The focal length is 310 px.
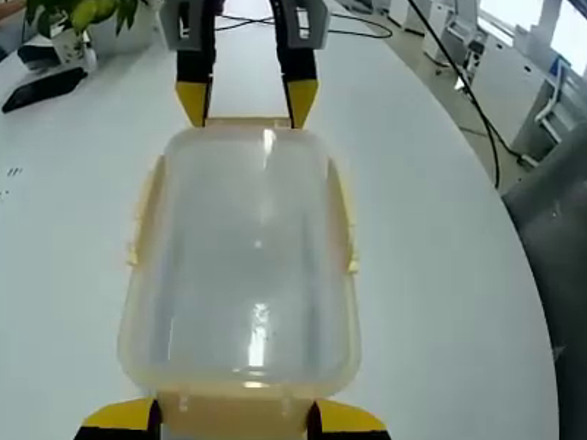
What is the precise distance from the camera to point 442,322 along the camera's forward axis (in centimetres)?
21.3

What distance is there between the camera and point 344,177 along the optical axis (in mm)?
294

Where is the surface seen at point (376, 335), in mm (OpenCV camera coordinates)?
(61, 78, 200)

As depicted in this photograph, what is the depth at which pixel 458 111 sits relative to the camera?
8.225 ft

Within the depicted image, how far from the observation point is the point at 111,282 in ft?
0.642

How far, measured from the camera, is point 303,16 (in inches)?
6.10

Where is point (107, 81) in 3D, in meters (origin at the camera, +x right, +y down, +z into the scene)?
(-0.282, -0.237, 0.398)

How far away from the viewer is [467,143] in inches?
15.27

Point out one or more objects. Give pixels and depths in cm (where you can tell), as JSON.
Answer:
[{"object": "white table", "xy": [35, 379], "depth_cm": 13.7}, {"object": "clear plastic container", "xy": [240, 265]}]

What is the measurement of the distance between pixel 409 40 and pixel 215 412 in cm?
499.5

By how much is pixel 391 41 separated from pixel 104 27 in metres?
4.132

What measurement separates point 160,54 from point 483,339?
1.998 ft

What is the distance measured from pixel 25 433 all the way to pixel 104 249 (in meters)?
0.161

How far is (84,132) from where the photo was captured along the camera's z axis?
0.307 meters

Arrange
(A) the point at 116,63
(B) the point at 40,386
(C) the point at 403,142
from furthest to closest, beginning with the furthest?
(A) the point at 116,63 > (C) the point at 403,142 > (B) the point at 40,386

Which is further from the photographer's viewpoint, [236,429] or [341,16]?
[341,16]

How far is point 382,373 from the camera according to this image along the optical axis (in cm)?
18.4

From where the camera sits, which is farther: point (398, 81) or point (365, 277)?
point (398, 81)
